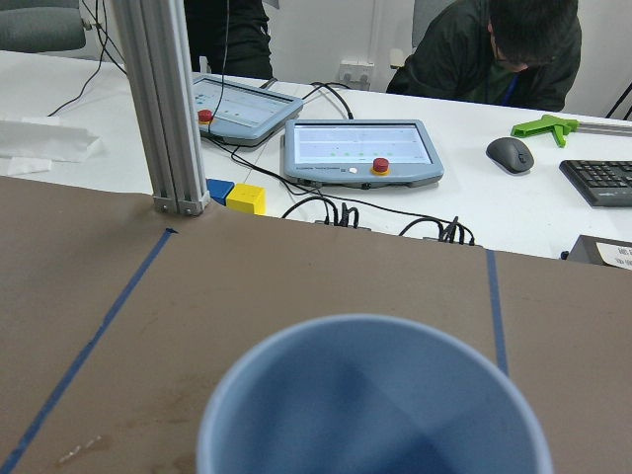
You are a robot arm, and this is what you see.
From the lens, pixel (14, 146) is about 35.3 in away.
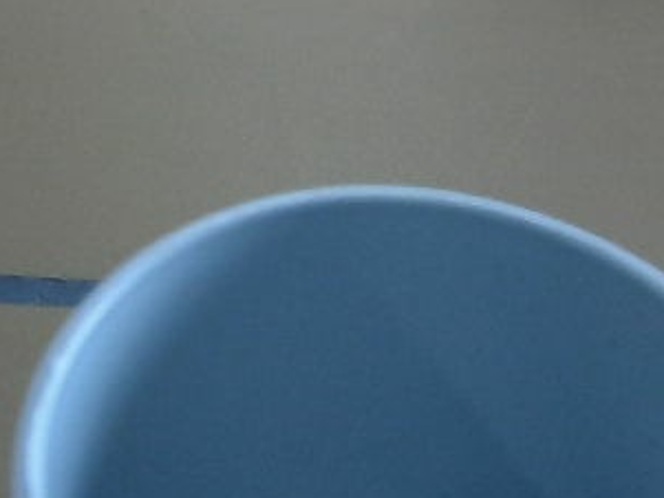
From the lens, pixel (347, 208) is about 5.2 in away.
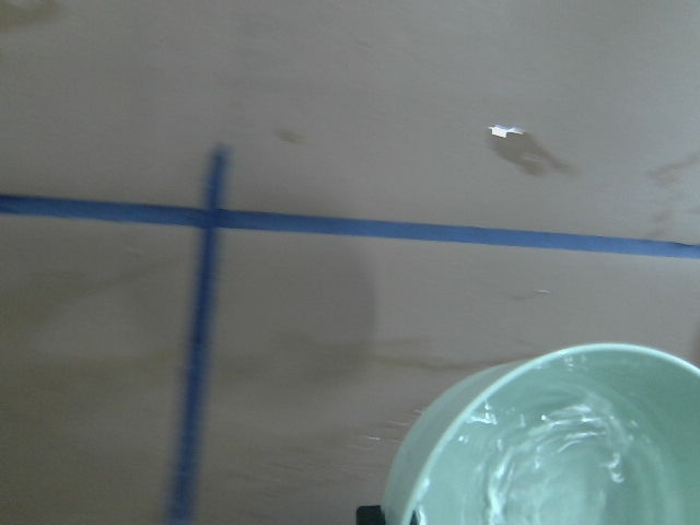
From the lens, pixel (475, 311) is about 11.4 in away.
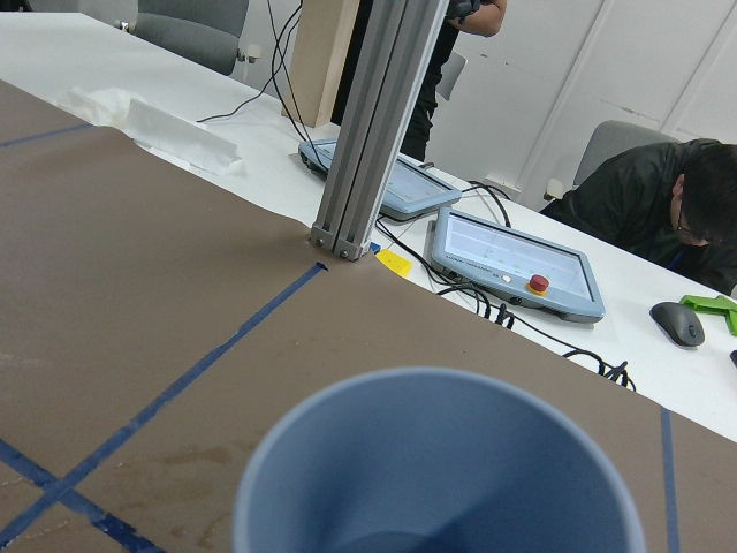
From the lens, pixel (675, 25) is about 78.2 in away.
